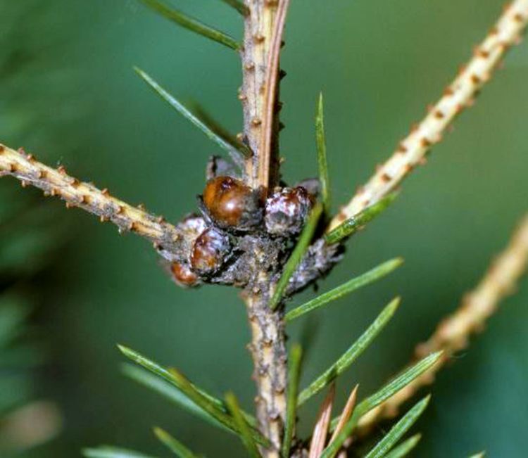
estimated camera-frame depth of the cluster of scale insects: 9 cm
